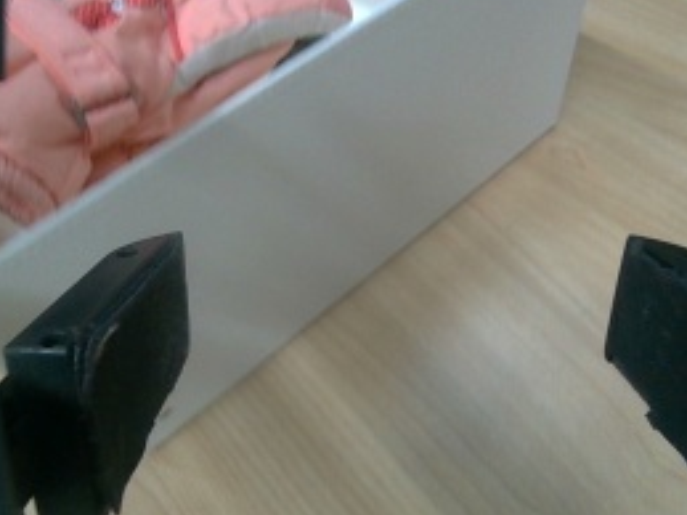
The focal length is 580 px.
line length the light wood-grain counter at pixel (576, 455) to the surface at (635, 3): 30.2 cm
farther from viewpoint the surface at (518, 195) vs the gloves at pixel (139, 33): the surface at (518, 195)
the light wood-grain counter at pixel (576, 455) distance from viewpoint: 23.7 cm
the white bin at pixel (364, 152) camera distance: 22.3 cm
